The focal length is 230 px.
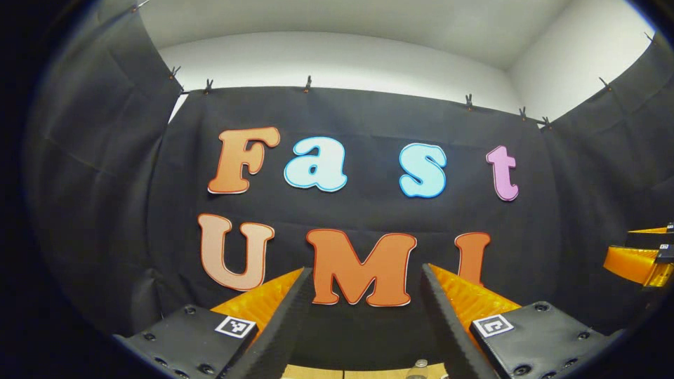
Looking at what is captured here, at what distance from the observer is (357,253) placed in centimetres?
48.7

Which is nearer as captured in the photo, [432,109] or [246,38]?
[432,109]

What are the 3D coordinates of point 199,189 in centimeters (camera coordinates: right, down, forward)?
(-42.5, 1.0, 58.9)

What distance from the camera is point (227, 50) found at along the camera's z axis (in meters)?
1.078

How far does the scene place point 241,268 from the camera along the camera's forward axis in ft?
1.765

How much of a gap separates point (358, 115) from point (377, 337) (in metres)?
0.677

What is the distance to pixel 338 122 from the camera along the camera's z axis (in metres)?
0.543

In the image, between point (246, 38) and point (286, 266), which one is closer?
point (286, 266)

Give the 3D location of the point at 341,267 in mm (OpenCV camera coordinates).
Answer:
(6, 208, 495)

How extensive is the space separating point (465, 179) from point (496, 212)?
0.397ft

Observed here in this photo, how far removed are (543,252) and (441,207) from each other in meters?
0.349

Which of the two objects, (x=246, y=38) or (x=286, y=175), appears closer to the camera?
(x=286, y=175)

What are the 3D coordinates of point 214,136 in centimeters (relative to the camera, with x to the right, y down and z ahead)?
(-39.2, -17.6, 60.7)

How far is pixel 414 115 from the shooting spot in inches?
19.28

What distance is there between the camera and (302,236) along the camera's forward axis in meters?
0.521

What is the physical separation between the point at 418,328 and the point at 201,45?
6.930ft

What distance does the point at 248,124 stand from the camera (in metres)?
0.602

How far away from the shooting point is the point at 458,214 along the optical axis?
0.442m

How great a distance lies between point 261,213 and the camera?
1.800ft

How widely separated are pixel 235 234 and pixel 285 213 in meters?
0.167

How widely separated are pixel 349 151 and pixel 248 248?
38.9 cm
